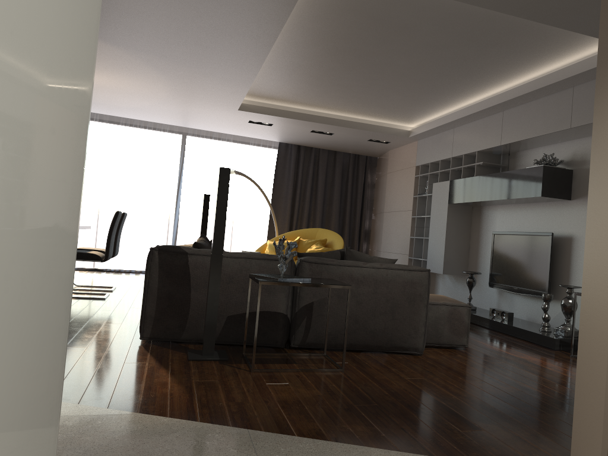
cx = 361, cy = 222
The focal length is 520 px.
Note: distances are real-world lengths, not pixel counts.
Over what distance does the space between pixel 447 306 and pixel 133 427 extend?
2813 mm

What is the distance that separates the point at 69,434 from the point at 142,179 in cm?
746

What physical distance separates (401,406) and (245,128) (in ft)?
21.3

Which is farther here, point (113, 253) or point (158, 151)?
point (158, 151)

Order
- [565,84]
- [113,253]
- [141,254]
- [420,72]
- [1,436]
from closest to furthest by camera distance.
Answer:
[1,436], [565,84], [420,72], [113,253], [141,254]

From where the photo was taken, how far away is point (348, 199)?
10.0 metres

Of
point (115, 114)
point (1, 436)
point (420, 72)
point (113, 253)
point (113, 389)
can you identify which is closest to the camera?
point (1, 436)

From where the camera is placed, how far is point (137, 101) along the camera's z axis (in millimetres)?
7153

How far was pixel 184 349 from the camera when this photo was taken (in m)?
3.64

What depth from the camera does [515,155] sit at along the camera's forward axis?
6.41 meters

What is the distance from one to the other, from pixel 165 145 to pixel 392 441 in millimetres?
7966

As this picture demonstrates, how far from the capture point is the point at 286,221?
9.51m

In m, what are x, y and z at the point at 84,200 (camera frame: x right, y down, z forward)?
(-4.49, -0.35, 8.47)

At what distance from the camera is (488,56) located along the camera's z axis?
16.2ft

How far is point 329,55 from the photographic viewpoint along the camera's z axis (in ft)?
17.3

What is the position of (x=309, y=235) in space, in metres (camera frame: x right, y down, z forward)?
(-0.83, 0.20, 8.40)

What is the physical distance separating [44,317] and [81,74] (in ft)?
1.53

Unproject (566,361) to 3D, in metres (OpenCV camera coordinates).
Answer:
(1.69, 1.15, 4.32)

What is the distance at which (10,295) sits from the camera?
2.63 ft

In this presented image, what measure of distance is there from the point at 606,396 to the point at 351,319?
2.27m

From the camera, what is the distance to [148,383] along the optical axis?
279 centimetres

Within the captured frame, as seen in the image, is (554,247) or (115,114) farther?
(115,114)

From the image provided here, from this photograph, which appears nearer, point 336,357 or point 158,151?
point 336,357
